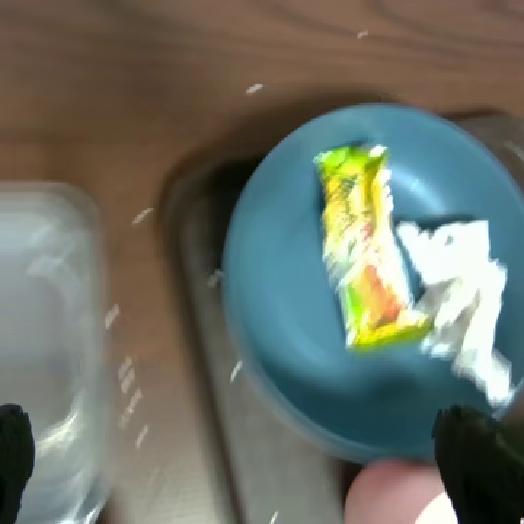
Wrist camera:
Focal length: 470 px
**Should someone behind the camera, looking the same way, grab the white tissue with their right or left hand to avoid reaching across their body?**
right

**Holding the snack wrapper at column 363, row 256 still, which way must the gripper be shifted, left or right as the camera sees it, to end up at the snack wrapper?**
right

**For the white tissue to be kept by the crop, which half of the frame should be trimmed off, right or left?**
left

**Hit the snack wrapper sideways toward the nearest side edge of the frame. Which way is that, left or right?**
right

